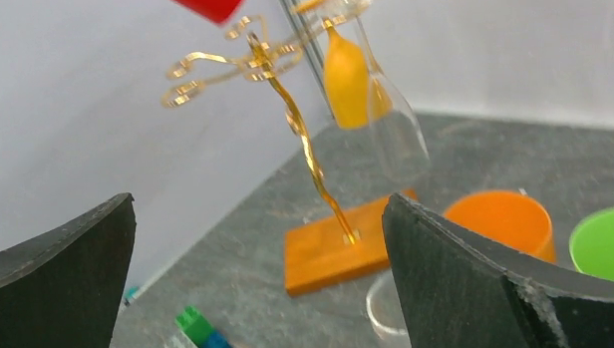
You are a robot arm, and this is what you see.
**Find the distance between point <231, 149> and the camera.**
36.3 inches

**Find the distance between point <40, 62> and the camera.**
26.0 inches

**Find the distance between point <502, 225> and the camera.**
15.7 inches

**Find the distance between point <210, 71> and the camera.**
33.6 inches

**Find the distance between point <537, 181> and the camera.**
23.9 inches

